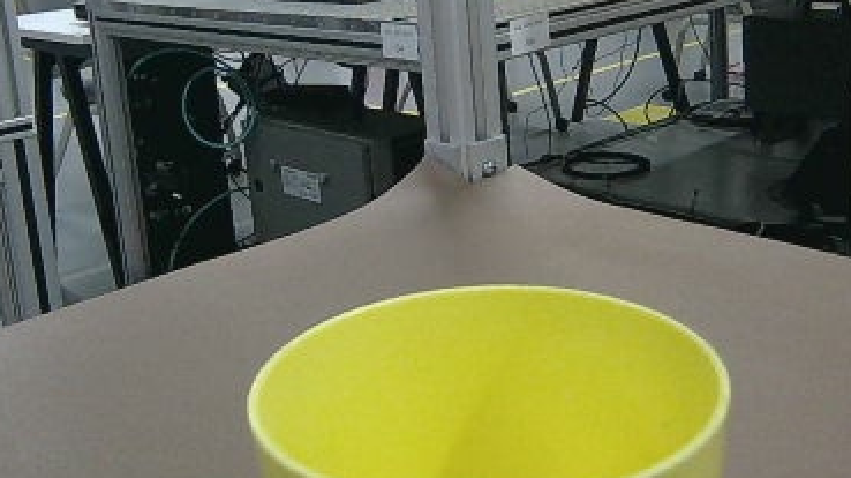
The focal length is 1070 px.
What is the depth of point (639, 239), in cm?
50.1
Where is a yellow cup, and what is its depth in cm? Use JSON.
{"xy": [492, 458], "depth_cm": 22.5}
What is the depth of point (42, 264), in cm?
106.7
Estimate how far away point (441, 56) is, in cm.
57.5
